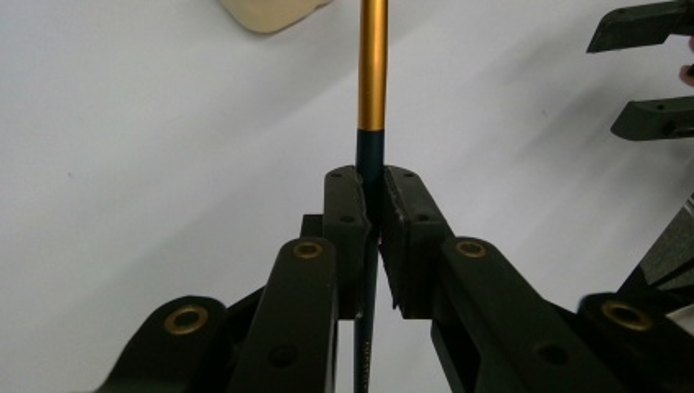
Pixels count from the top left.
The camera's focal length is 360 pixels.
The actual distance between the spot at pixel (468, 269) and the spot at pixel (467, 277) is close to 3 millimetres.
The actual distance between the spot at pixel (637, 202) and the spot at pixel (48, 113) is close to 390 millimetres.
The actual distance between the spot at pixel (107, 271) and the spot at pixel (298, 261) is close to 163 millimetres.
